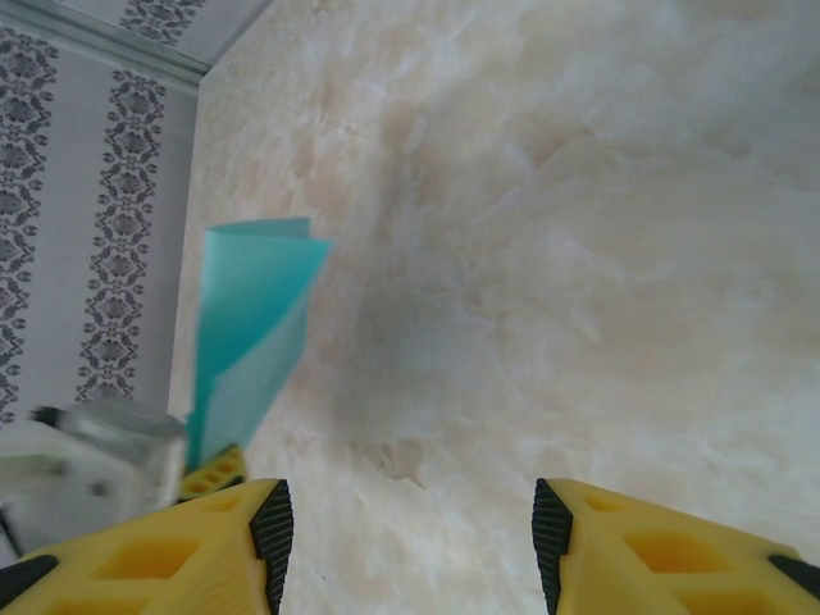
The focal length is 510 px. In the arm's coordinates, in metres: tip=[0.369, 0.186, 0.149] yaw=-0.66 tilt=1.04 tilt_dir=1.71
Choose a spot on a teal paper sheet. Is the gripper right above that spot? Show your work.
Teal paper sheet: at (260, 265)
Spot straight below the gripper: (709, 457)
Offset right in the image ≈ -0.153 m
Offset up in the image ≈ 0.088 m
Image right, in the arm's axes = (cos(yaw), sin(yaw)) = (cos(-0.66), sin(-0.66)) = (0.790, -0.613)
Image up, in the arm's axes = (-sin(yaw), cos(yaw)) = (0.613, 0.790)
Move = offset right × image right + offset up × image up = -0.153 × (0.790, -0.613) + 0.088 × (0.613, 0.790) = (-0.067, 0.163) m
Target = tip + move = (0.369, 0.186) + (-0.067, 0.163) = (0.302, 0.349) m
Length of the move = √((-0.067)² + 0.163²) = 0.176 m
Lined up (within 0.02 m)? 0.176 ≥ 0.02, so no
